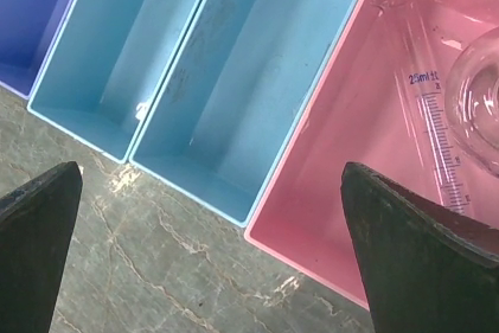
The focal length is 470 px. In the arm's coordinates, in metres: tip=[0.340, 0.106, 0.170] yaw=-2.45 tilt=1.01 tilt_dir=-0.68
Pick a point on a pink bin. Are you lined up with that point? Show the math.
Pink bin: at (372, 147)
Where the gripper would land if it went straight down: (262, 173)
Offset right in the image ≈ 0.053 m
Offset up in the image ≈ 0.014 m
Image right, in the arm's axes = (cos(yaw), sin(yaw)) = (cos(-2.45), sin(-2.45)) = (-0.770, -0.638)
Image up, in the arm's axes = (-sin(yaw), cos(yaw)) = (0.638, -0.770)
Move = offset right × image right + offset up × image up = 0.053 × (-0.770, -0.638) + 0.014 × (0.638, -0.770) = (-0.032, -0.045) m
Goal = tip + move = (0.340, 0.106) + (-0.032, -0.045) = (0.308, 0.061) m
Length of the move = √((-0.032)² + (-0.045)²) = 0.055 m
Lined up (within 0.02 m)? 0.055 ≥ 0.02, so no
